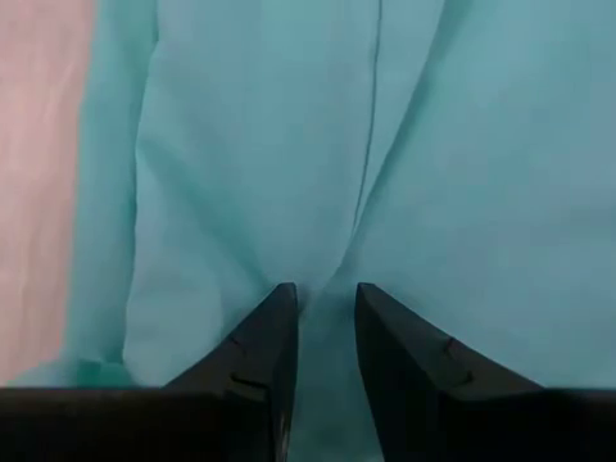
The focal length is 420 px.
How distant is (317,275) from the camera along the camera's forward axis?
111 mm

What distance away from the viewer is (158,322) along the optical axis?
106mm

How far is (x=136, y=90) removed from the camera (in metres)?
0.113

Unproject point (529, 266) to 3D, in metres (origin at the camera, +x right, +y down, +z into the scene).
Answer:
(0.059, 0.010, 0.115)

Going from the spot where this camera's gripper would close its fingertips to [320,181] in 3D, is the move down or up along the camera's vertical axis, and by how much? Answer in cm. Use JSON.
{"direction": "up", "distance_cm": 3.3}

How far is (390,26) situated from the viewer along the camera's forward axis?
0.117 metres

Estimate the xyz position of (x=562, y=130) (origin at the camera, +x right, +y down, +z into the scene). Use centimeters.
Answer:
(7.1, -2.8, 11.9)

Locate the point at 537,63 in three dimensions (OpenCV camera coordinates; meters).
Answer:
(0.064, -0.047, 0.120)

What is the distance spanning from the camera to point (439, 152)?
0.379 feet

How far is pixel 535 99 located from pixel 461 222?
0.041 meters

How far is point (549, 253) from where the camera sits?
116 mm

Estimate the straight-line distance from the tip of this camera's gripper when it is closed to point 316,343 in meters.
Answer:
0.011

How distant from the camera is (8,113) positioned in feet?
0.391

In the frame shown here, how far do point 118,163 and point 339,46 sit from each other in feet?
0.225

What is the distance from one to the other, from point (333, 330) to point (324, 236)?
0.082ft

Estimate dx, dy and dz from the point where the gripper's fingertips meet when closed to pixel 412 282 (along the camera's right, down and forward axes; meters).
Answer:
(0.023, -0.005, 0.003)

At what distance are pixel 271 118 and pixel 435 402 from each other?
8.1cm

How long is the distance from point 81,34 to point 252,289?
0.307 feet

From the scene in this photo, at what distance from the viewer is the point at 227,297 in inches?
4.28

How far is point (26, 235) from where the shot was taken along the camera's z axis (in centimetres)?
11.6

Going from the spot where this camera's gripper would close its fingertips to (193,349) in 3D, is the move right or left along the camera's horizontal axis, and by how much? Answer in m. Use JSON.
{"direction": "left", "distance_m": 0.035}

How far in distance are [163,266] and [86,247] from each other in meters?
0.023
